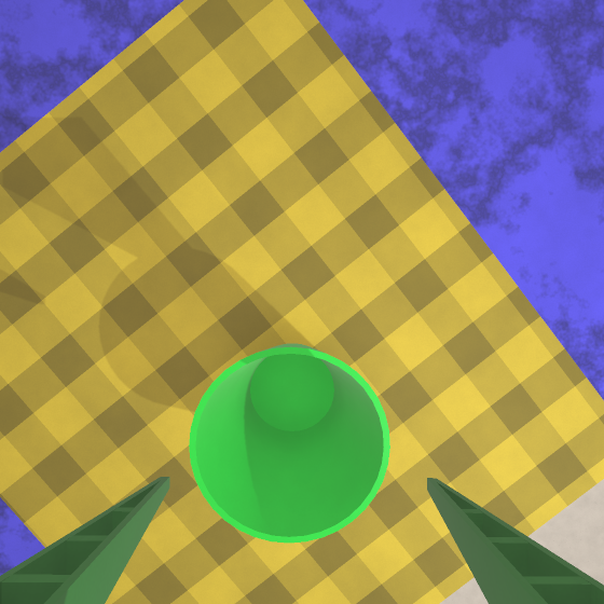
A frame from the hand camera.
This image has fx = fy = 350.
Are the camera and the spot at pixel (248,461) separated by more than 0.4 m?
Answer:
No.
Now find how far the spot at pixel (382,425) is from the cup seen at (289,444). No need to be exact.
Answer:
About 0.09 m.
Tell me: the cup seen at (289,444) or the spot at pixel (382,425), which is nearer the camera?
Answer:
The spot at pixel (382,425).
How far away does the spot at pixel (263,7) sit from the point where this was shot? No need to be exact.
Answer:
About 0.23 m.
